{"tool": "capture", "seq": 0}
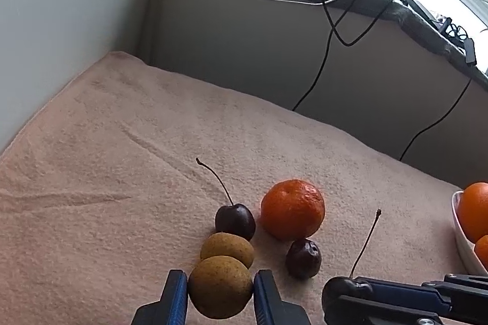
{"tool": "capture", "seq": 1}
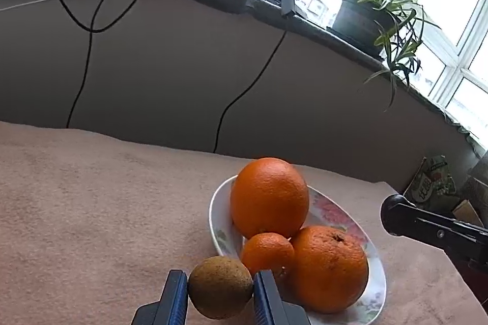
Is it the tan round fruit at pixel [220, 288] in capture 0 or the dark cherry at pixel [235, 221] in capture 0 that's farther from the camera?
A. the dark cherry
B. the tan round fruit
A
